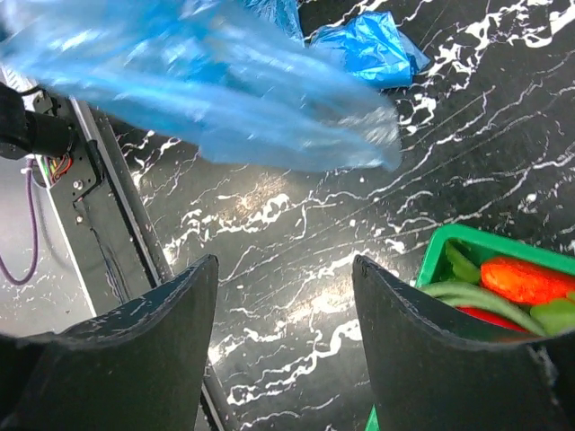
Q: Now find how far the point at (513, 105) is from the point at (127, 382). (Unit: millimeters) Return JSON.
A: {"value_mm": 393}
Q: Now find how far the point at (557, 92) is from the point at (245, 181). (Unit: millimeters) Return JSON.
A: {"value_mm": 337}
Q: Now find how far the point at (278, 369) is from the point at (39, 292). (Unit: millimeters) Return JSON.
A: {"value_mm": 450}
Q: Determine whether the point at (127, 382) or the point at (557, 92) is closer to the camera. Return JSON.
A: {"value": "point at (127, 382)"}
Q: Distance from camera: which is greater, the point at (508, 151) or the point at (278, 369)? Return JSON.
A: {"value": "point at (278, 369)"}
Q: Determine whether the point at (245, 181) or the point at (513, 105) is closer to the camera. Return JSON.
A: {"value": "point at (513, 105)"}
